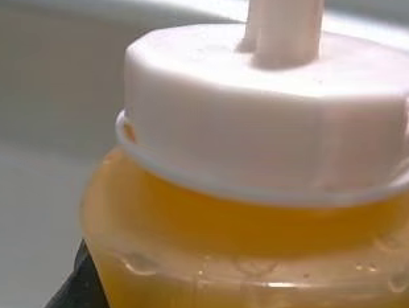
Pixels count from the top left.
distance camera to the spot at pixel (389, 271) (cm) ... 6
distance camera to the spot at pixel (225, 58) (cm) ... 6
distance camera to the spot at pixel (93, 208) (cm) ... 7
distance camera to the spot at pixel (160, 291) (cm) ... 6
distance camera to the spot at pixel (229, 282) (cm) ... 5
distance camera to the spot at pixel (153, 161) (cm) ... 6
